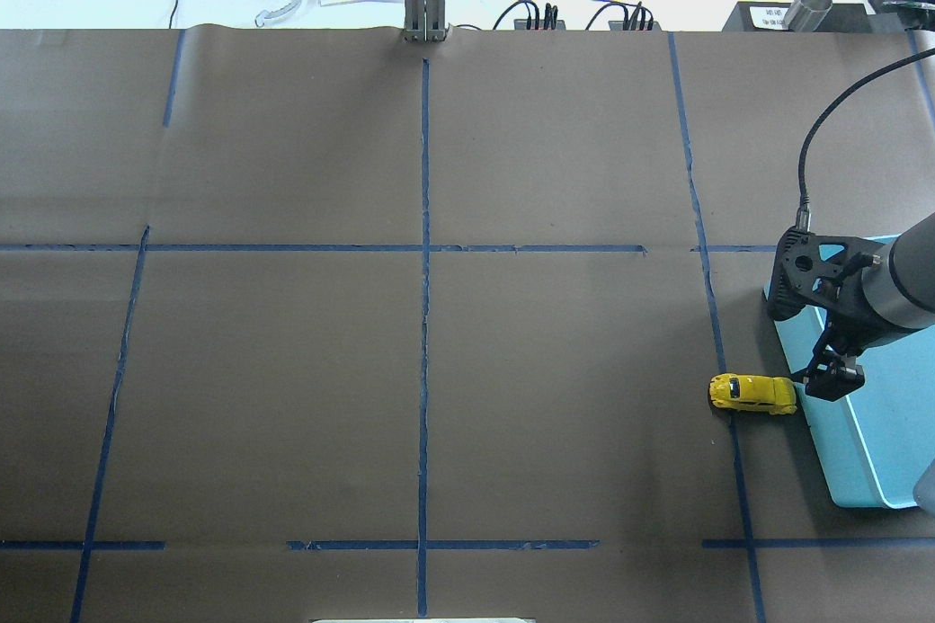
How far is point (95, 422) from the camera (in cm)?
80.3
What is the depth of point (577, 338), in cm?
85.3
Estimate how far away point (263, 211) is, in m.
0.919
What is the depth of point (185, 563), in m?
0.745
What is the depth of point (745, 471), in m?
0.791
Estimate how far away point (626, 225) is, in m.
0.914
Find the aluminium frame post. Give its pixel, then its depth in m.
(423, 20), 0.990 m
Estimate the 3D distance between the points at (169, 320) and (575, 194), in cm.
60.5
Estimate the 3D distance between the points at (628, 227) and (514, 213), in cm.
16.6
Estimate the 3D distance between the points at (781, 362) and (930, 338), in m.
0.214
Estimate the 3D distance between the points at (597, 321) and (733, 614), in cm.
38.6
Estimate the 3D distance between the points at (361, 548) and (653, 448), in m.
0.385
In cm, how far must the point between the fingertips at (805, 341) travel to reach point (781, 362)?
15.3
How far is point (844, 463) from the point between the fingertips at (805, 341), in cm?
17.7
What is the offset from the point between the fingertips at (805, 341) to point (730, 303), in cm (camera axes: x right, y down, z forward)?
-0.3, -4.7, 17.4
